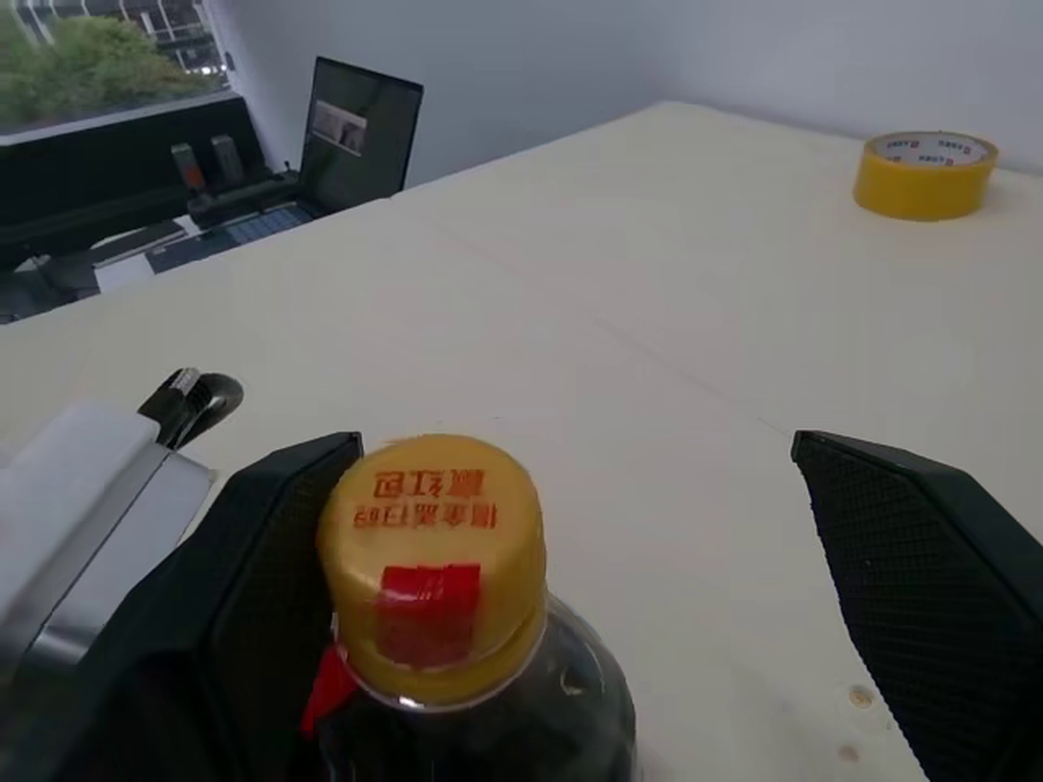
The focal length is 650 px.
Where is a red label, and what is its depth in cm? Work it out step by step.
Position in the image: (426, 603)
Opposite edges: (377, 615), (473, 615)
Span in the image = 473 - 377 = 96 px
Actual span ≈ 1.1 cm
Depth = focal length × actual span / span in the image = 650 × 1.1 / 96 = 7.4 cm
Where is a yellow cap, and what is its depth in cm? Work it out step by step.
Position in the image: (432, 553)
Opposite edges: (409, 440), (467, 700)
Span in the image = √((467 - 409)² + (700 - 440)²) = 266 px
Actual span ≈ 3.3 cm
Depth = focal length × actual span / span in the image = 650 × 3.3 / 266 = 8.1 cm
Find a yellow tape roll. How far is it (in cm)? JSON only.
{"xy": [915, 175], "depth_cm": 45.9}
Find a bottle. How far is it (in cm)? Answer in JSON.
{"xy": [486, 685], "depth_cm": 7.9}
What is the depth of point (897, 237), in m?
0.456
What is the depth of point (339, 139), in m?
0.911
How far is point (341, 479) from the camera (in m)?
0.082
